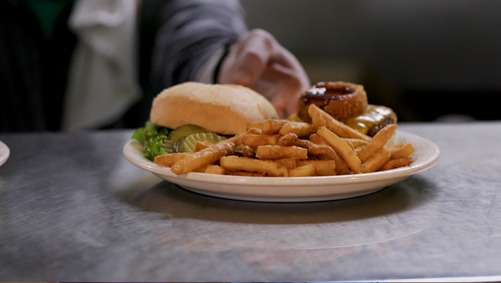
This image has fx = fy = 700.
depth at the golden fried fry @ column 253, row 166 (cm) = 56.5
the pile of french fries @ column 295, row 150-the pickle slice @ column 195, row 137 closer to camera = pile of french fries
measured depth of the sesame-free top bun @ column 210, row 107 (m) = 0.728
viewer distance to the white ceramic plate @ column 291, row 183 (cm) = 54.4
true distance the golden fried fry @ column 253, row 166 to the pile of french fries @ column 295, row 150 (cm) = 3.7
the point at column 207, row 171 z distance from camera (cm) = 56.8
